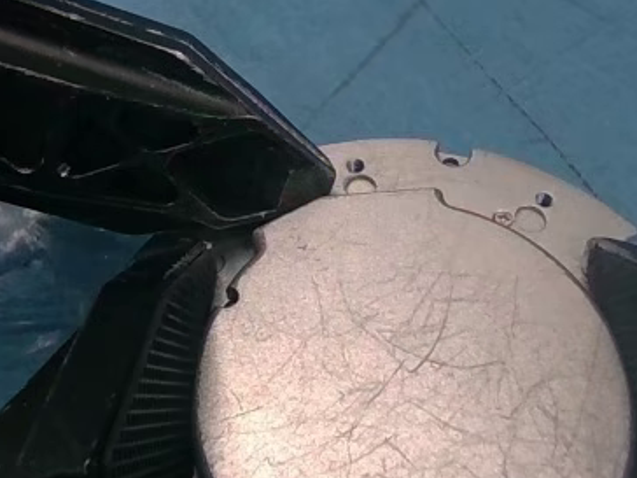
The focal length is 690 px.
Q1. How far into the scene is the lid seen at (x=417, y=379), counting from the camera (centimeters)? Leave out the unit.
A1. 8.8

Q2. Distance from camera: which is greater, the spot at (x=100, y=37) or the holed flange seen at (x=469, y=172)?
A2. holed flange seen at (x=469, y=172)

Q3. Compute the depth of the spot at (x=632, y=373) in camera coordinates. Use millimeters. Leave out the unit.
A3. 89

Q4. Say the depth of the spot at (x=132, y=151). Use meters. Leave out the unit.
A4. 0.095

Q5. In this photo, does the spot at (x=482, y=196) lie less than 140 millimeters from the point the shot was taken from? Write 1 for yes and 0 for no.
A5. 1

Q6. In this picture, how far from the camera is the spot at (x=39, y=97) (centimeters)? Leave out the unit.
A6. 8.6

